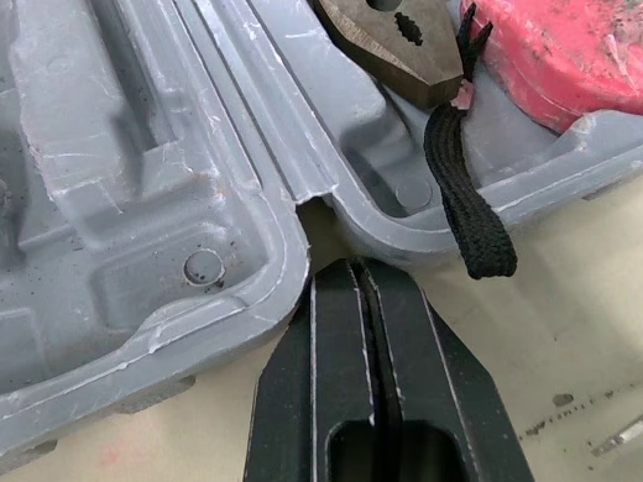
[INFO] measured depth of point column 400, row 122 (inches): 4
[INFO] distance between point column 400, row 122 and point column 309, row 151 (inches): 1
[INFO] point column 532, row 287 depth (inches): 4
